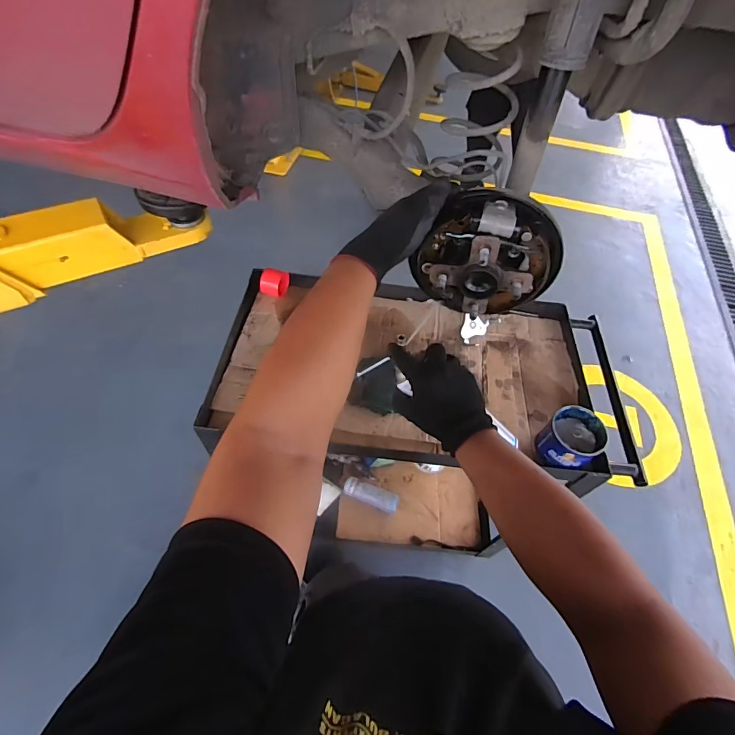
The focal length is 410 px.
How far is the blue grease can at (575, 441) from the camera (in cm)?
81.3
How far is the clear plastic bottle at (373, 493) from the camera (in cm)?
150.6
